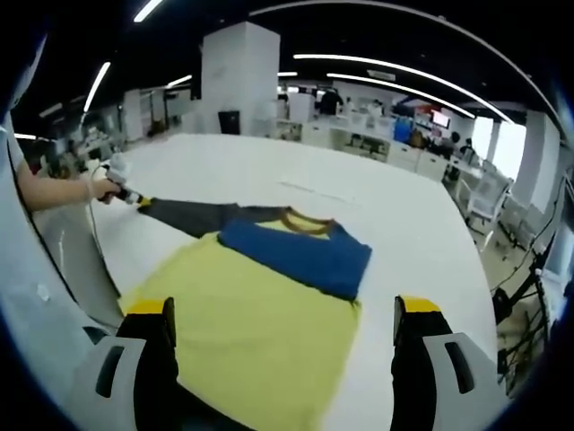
For the log: distance between the shirt seen at (260, 310) and the point at (185, 352) (centimetres)? Roughly is fine. Answer in a sentence.
The distance is about 14 centimetres.

How far is the point at (235, 111) away from the point at (211, 127) (centimetres)? Roughly is fine. Tell me briefly.
~44 centimetres

Between the shirt seen at (260, 310) and the point at (185, 352), which is nearer the lens? Tell me briefly.
Looks like the point at (185, 352).

Given 200 centimetres, is the point at (211, 127) nearer the camera than that?
no

Let me know whether the point at (363, 200) is farther from the camera than 31 centimetres.
yes

